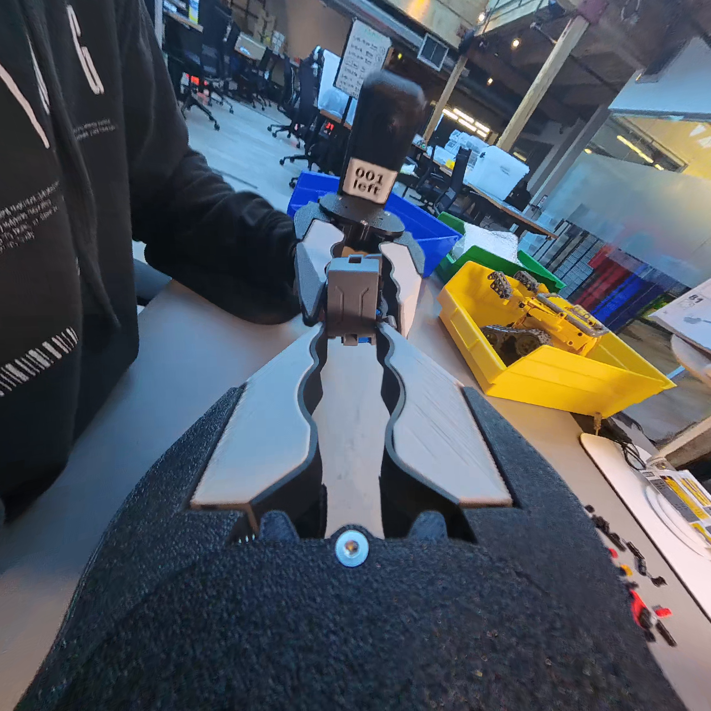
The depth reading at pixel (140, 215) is 29.9 centimeters.
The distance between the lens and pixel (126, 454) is 18.6 centimeters.
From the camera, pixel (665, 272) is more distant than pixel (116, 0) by 342.0 centimeters.
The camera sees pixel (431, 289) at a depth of 62.1 centimeters.
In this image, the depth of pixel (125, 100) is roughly 23.4 centimeters.
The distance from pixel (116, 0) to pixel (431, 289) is 53.8 centimeters.
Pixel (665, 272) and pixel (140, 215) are 524.6 centimeters apart.
